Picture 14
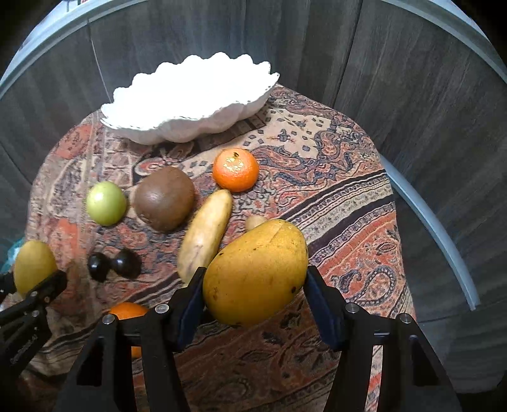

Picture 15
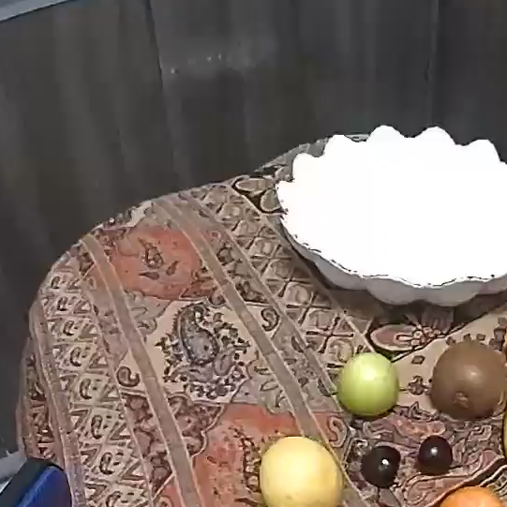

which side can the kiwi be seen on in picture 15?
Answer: right
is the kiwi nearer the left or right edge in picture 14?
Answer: left
